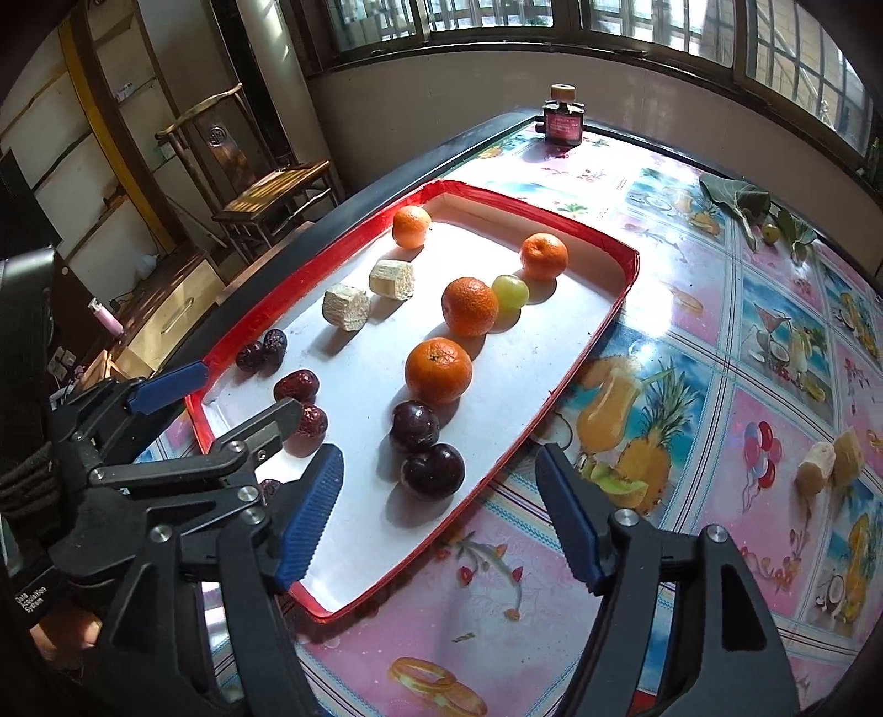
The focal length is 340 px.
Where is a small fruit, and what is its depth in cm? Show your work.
Position in the image: (470, 307)
Edges: (470, 277), (470, 336)
Apparent span = 336 - 277 = 59 px
Actual span ≈ 3.6 cm
Distance = focal length · actual span / apparent span = 340 · 3.6 / 59 = 20.7 cm
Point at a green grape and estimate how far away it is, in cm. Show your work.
Position in the image: (507, 287)
Edges: (502, 275), (520, 307)
Apparent span = √((520 - 502)² + (307 - 275)²) = 37 px
Actual span ≈ 2.4 cm
Distance = focal length · actual span / apparent span = 340 · 2.4 / 37 = 22.1 cm
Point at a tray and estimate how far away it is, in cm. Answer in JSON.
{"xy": [378, 529], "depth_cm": 16.3}
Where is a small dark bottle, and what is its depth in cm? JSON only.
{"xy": [562, 113], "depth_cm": 34.7}
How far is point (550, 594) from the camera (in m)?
0.131
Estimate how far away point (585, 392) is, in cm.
18.8
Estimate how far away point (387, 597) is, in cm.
14.3
